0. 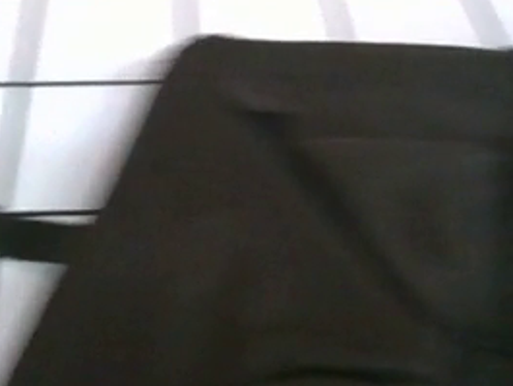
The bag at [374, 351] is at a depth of 9.8 inches.
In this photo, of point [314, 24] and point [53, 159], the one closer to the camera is point [53, 159].
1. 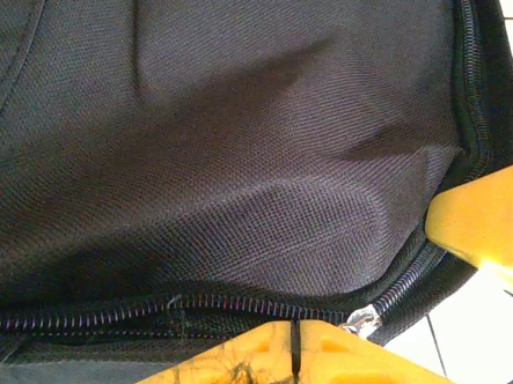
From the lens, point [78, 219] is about 5.4 inches away.
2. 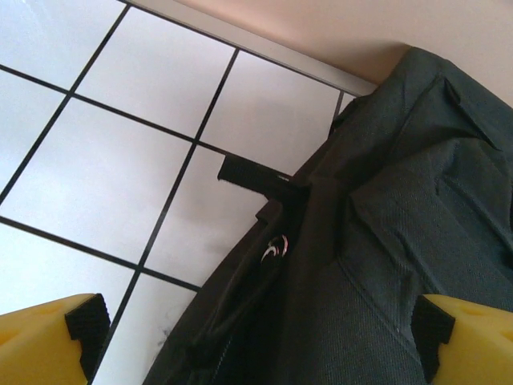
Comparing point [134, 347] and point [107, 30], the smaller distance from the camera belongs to point [134, 347].
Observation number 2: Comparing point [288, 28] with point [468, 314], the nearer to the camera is point [468, 314].
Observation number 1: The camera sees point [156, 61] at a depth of 7.1 inches.
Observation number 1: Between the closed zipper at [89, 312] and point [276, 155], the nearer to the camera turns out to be the closed zipper at [89, 312].
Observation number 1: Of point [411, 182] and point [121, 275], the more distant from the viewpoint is point [411, 182].
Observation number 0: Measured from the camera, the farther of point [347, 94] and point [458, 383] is point [347, 94].
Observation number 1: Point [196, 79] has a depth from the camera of 7.2 inches.
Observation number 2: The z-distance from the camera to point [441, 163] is 7.0 inches.
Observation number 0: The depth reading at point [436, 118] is 13.1 inches.
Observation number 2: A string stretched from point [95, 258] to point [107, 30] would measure 7.3 inches.
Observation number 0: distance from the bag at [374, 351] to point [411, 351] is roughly 0.5 inches
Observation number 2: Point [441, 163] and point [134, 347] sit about 8.3 inches from each other.
